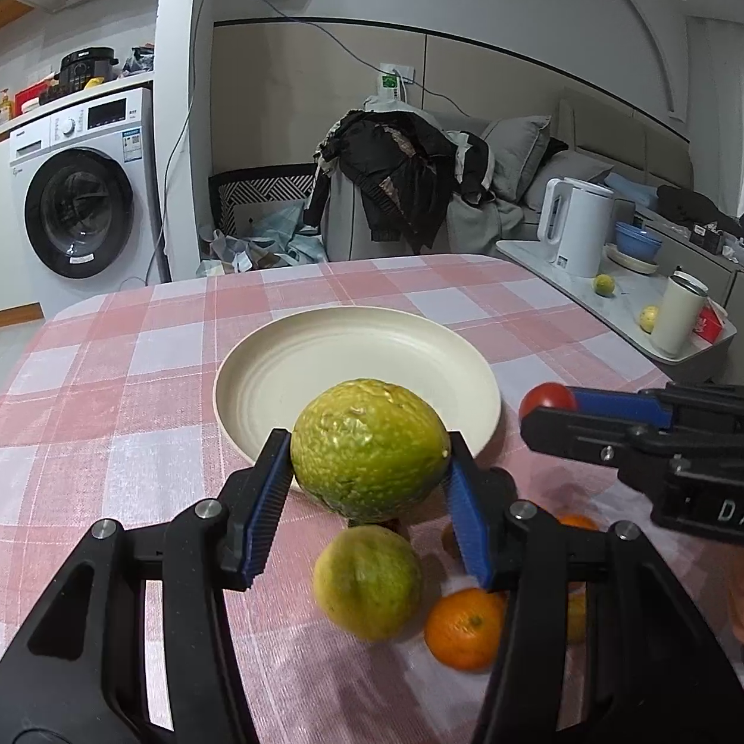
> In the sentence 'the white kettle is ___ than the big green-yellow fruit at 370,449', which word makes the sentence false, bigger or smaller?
Smaller.
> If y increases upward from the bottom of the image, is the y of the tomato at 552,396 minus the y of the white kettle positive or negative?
Negative.
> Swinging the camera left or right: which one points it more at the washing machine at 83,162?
Left.
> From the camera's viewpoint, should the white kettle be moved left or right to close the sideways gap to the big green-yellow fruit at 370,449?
Left.
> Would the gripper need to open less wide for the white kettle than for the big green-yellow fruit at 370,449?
No.
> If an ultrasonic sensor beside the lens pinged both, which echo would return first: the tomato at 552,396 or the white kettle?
The tomato.
